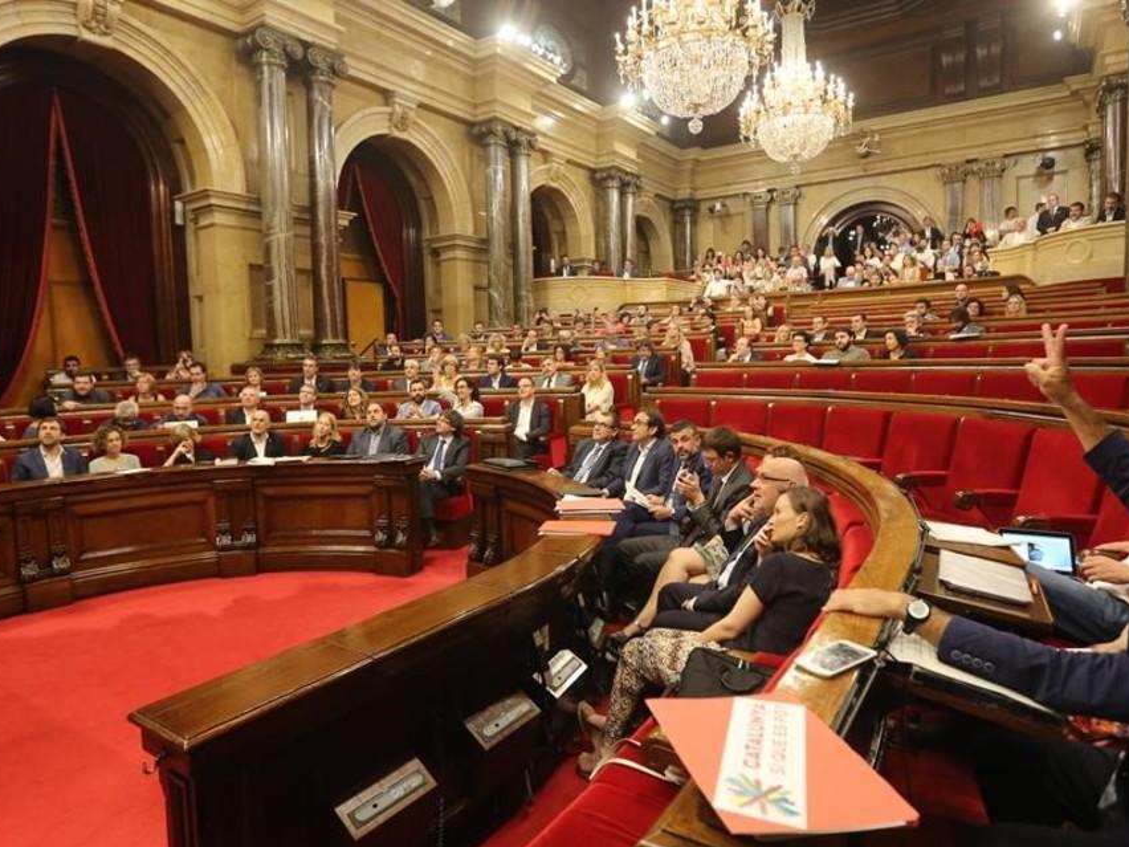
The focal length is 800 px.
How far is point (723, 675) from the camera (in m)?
1.867
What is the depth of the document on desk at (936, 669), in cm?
116.6
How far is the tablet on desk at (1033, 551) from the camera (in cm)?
227.7
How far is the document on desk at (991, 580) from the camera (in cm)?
163.8
